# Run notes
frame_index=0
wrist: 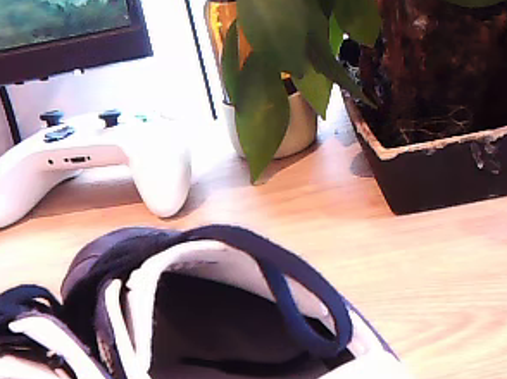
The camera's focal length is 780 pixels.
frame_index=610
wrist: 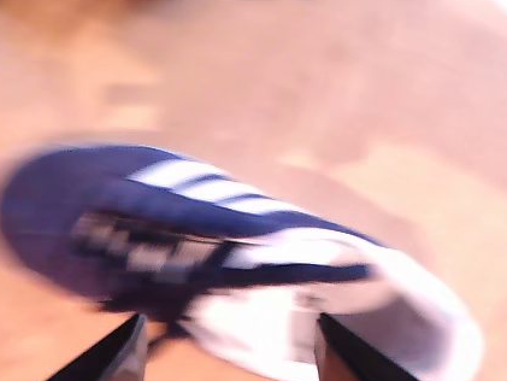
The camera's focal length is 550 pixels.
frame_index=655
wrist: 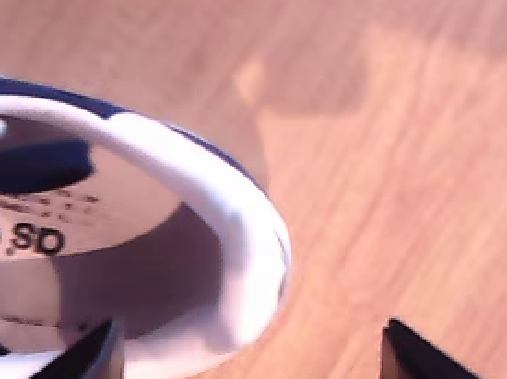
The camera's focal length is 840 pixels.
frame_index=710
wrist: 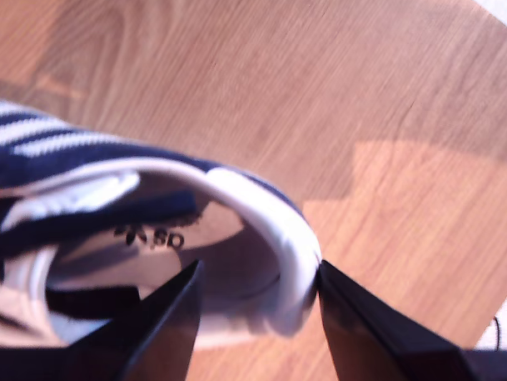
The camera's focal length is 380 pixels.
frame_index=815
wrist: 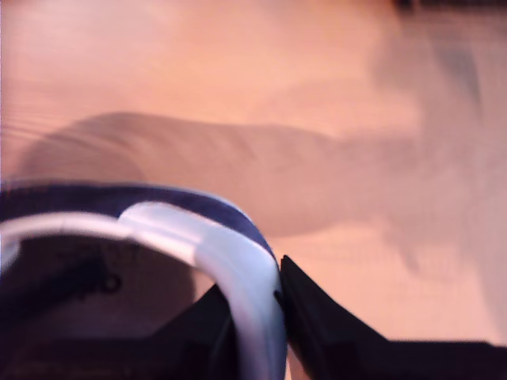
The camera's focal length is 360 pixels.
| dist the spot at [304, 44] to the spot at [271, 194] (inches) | 4.9 |
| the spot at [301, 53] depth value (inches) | 11.5 |
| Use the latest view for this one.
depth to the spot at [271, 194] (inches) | 11.5 |
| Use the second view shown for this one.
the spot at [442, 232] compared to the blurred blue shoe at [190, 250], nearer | blurred blue shoe at [190, 250] |
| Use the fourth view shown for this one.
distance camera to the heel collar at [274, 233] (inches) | 4.8 |
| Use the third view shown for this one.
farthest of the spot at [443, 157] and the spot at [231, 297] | spot at [443, 157] |
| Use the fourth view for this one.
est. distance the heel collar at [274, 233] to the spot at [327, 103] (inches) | 5.0 |
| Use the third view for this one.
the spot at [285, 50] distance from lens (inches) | 11.4 |
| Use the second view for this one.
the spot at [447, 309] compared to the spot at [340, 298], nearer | spot at [447, 309] |
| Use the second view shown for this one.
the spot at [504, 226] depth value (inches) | 13.4 |
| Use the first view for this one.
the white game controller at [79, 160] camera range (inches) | 21.0 |
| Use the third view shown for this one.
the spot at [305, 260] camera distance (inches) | 11.4 |
